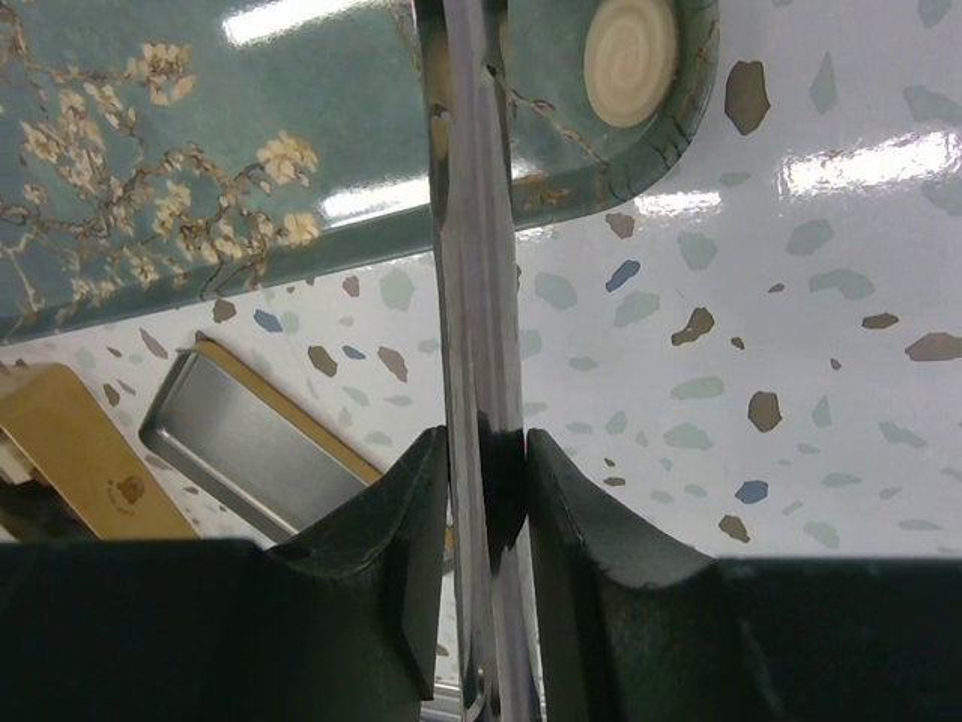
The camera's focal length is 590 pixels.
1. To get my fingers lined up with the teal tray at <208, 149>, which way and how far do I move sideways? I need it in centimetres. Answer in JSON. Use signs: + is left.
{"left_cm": 11.3}
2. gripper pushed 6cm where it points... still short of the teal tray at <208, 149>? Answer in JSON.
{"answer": true}
